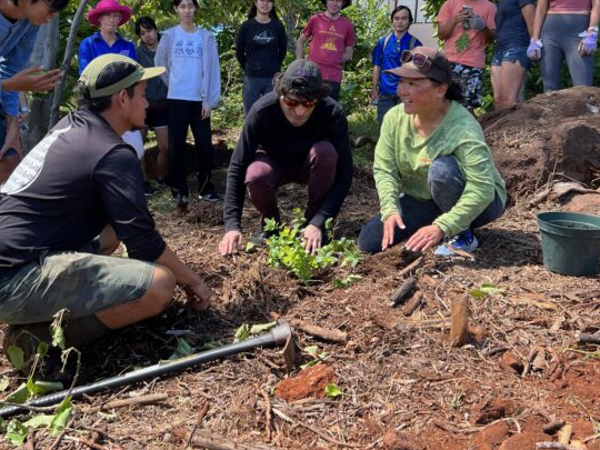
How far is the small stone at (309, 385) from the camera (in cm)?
251.6
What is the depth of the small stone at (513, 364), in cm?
259.6
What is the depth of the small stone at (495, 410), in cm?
226.0
